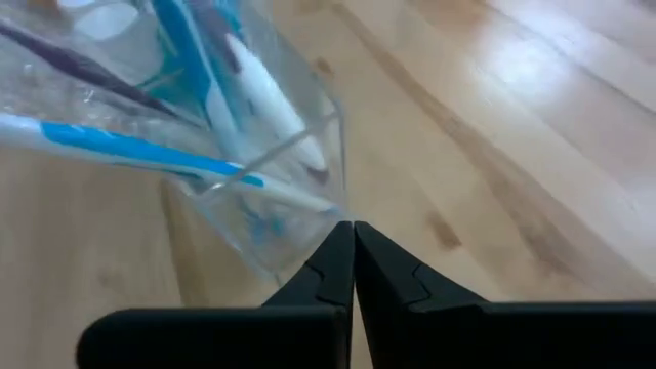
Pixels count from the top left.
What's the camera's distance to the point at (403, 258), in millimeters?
77 millimeters.
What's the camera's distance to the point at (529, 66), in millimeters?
221 millimeters.
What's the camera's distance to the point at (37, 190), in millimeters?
200 millimeters.
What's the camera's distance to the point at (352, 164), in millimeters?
190 millimeters.
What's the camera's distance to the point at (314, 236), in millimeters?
163 millimeters.
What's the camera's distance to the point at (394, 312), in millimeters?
63 millimeters.
